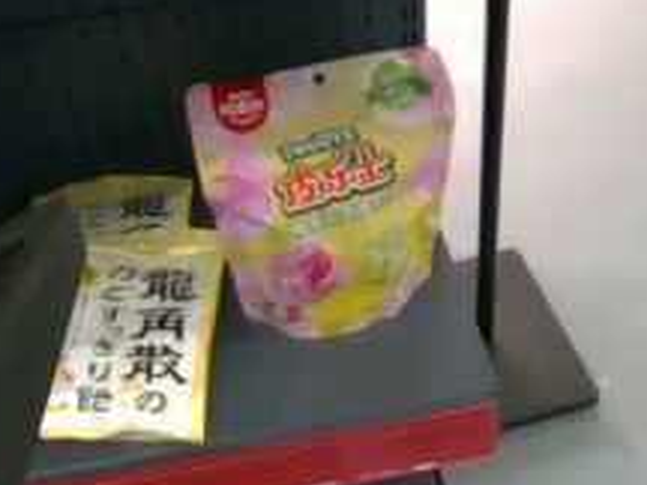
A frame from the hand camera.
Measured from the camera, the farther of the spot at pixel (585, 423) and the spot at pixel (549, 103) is the spot at pixel (549, 103).
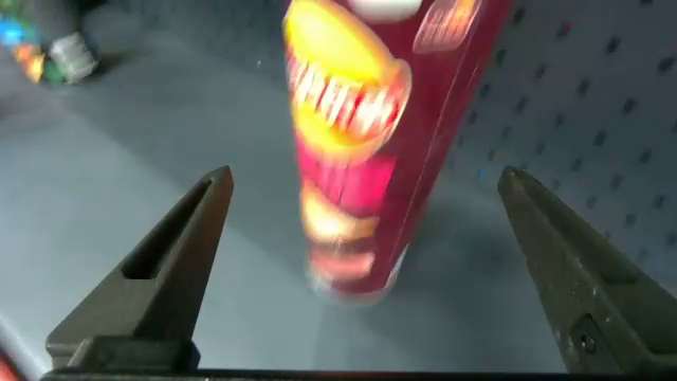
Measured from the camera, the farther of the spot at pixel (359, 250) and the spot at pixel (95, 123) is the spot at pixel (95, 123).
